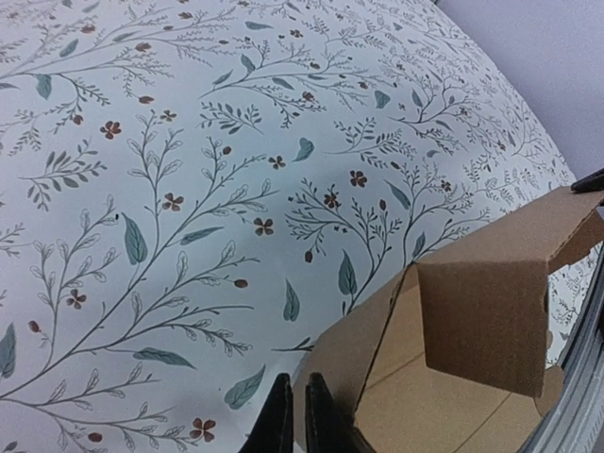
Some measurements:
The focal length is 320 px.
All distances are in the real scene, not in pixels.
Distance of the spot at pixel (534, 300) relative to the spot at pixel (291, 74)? approx. 0.286 m
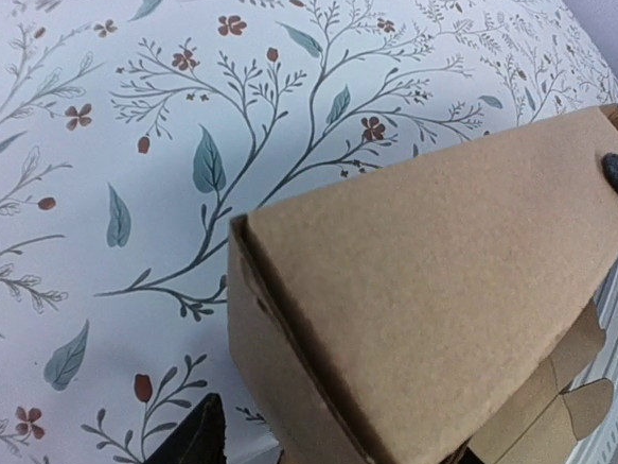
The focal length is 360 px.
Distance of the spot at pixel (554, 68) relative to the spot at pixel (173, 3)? approx. 0.361 m
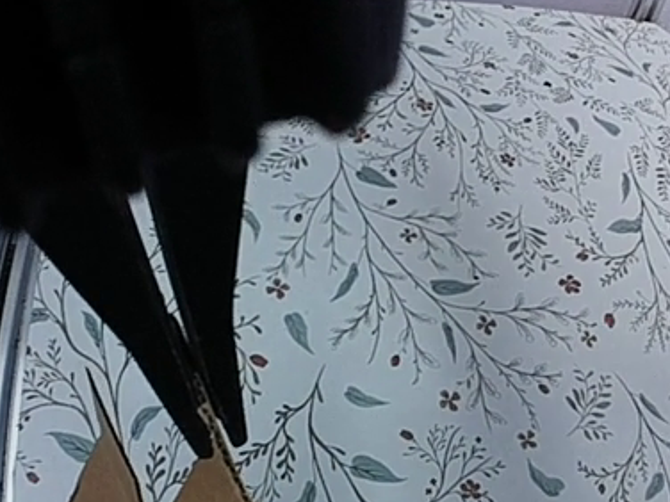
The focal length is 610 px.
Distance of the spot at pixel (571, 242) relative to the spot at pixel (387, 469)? approx. 0.231 m
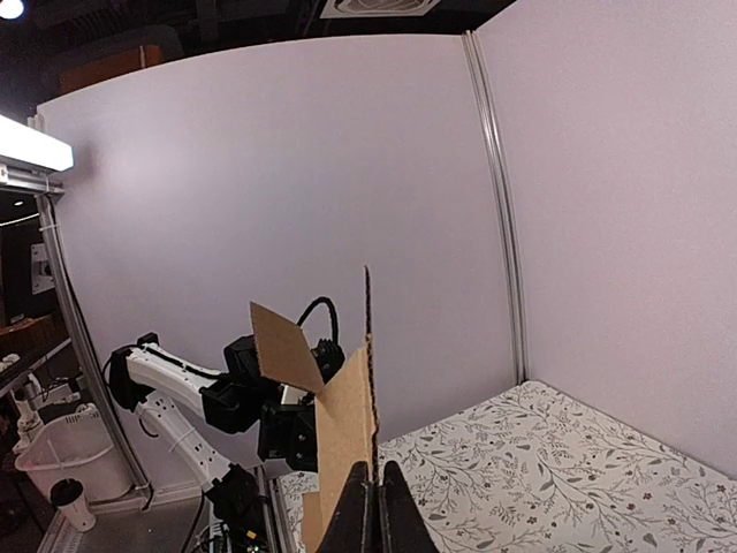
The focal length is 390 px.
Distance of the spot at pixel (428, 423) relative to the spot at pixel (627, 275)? approx. 0.606 m
